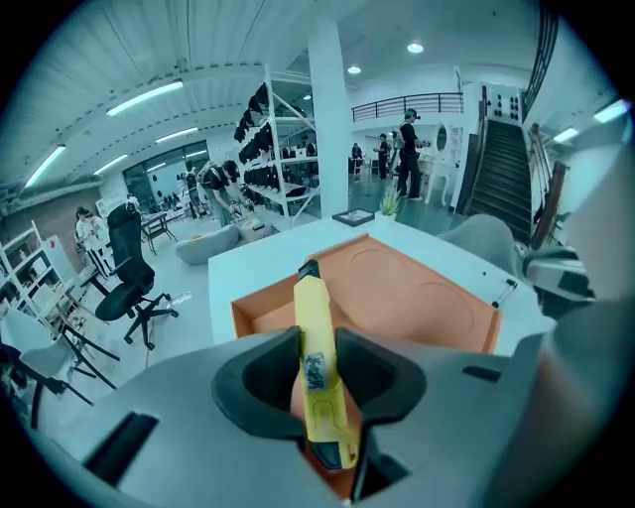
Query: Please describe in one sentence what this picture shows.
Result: A gripper holds a yellow utility knife above a shallow orange tray on a white table, in a large indoor space with people, shelving, chairs and a staircase in the background.
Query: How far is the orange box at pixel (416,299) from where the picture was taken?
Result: 15.5 centimetres.
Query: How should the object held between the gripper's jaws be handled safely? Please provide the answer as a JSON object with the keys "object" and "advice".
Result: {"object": "yellow utility knife", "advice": "Keep the blade retracted, hold it firmly by the handle, and keep the blade end directed away from people."}
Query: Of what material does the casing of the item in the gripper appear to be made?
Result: Apparently plastic
